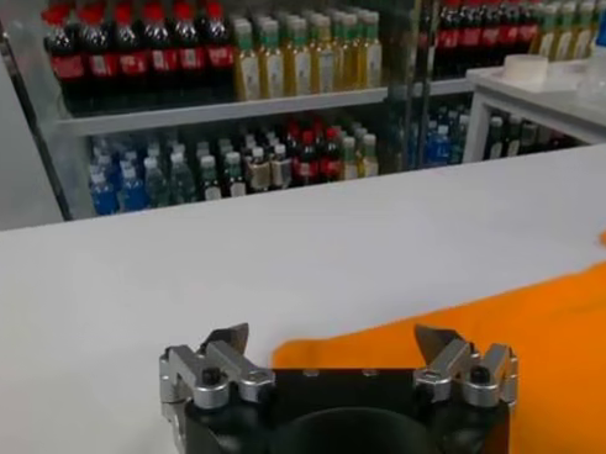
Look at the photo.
Input: Could you check which is nearer to the camera, point x=521, y=364 or point x=291, y=135?
Output: Point x=521, y=364.
Input: How far into the scene is point x=43, y=70, counting from the camera? Give it in centimeters. Round it.
Output: Roughly 94 cm.
Input: In this picture, how far from the camera is point x=300, y=338? Give it in centimeters. Round it.
Output: Roughly 28 cm.
Input: Please verify whether the lens is less than 160 cm from point x=485, y=86.
Output: Yes.
